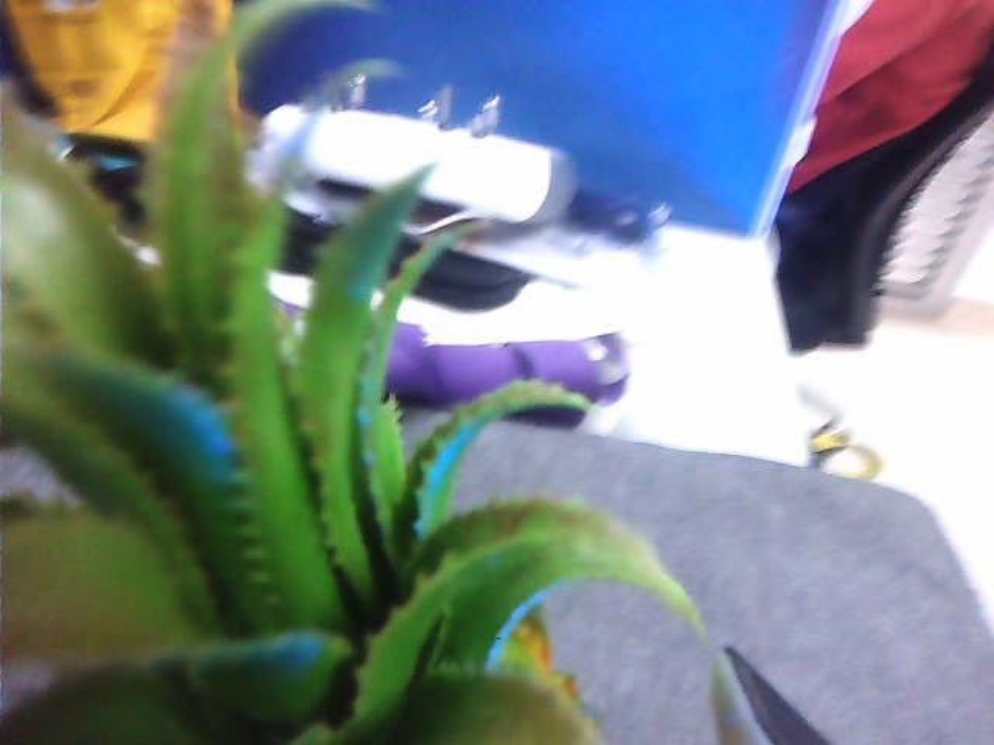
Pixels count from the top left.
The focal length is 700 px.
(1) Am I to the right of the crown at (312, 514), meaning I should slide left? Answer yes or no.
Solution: yes
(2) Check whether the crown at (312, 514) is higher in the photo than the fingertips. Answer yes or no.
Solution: yes
